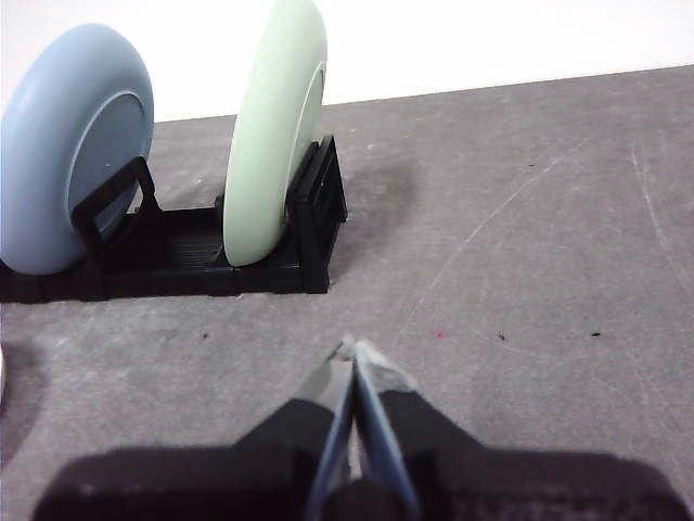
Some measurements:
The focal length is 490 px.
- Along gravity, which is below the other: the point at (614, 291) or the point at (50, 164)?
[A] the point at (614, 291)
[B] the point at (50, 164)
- A
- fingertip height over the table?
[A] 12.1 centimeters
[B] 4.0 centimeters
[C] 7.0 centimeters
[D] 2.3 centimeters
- A
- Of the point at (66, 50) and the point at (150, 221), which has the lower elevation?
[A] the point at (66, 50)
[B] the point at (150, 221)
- B
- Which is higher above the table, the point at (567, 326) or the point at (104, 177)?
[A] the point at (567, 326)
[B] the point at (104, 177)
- B
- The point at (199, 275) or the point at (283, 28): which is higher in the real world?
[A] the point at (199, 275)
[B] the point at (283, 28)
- B
